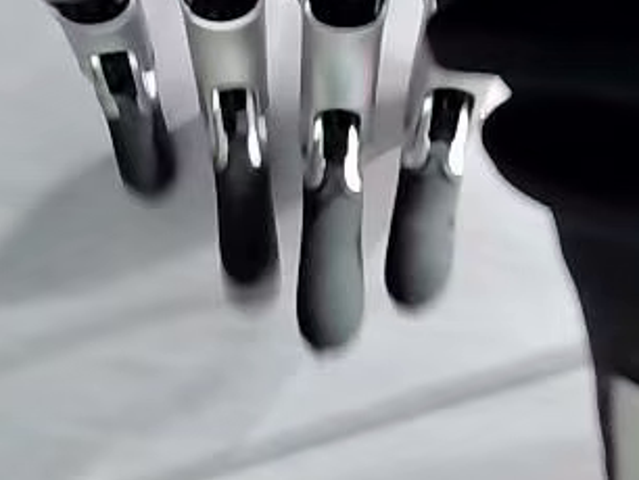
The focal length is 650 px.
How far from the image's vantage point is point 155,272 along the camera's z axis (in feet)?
0.64

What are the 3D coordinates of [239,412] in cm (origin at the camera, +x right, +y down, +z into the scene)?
(-2.7, 5.8, 22.0)

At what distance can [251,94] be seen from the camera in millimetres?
146

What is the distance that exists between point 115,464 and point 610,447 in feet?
0.66

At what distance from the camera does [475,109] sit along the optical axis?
0.13 m

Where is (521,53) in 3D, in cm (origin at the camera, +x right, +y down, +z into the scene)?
(1.9, -1.8, 6.2)

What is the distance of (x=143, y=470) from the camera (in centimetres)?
24.4

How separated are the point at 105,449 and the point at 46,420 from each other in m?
0.02

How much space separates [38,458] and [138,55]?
18.2cm

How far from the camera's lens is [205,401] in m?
0.22

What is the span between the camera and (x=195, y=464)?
0.778 feet

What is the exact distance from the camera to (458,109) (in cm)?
13.3

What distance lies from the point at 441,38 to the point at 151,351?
6.67 inches

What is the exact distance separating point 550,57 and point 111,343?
7.35 inches

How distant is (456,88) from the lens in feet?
0.42

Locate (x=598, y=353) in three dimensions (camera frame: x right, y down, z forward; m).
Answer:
(0.034, 0.014, 0.083)

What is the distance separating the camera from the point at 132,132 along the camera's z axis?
14.9 centimetres
